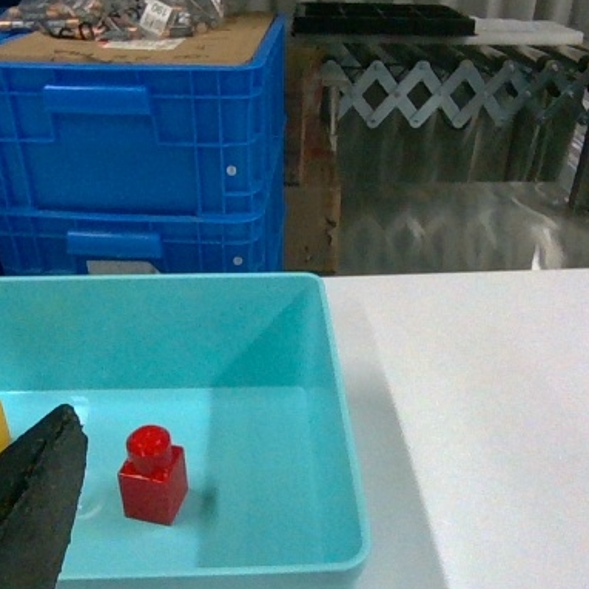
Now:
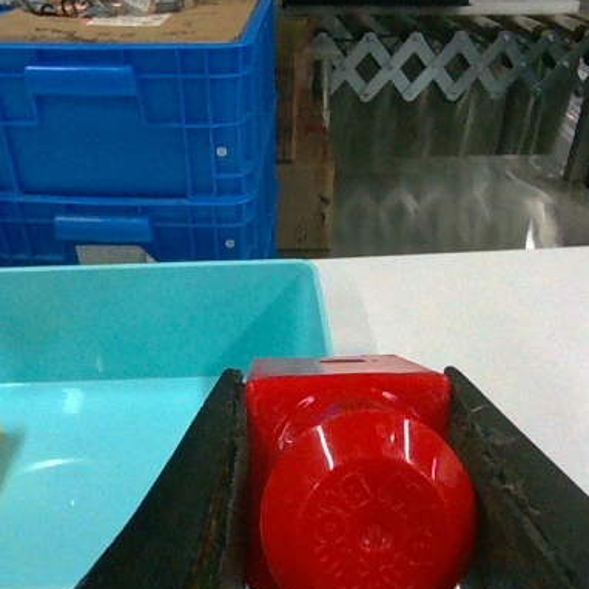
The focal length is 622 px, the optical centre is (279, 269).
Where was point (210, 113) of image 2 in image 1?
[221, 133]
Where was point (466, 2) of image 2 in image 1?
[472, 32]
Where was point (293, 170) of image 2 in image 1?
[300, 192]
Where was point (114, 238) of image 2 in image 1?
[125, 253]
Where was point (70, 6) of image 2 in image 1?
[87, 30]
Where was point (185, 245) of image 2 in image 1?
[194, 262]
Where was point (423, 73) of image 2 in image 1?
[429, 100]
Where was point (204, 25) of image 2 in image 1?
[216, 49]
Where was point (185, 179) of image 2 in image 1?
[196, 197]
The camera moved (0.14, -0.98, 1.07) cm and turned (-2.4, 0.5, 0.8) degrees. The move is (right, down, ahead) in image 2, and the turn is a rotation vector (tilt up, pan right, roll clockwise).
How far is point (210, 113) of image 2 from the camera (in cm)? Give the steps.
Same point in image 1: (221, 133)
Lens distortion: small
Corrected for the turn = (221, 133) rotated by (2.4, -0.5, -0.8) degrees = (213, 106)
Parallax in y = 106 - 113 = -7 px, too small to triangulate
Depth ≈ 60.5 cm
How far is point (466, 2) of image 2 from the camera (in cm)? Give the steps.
Same point in image 1: (472, 32)
Lens distortion: small
Corrected for the turn = (472, 32) rotated by (2.4, -0.5, -0.8) degrees = (466, 0)
Parallax in y = 0 - 2 = -2 px, too small to triangulate
Depth ≈ 154.5 cm
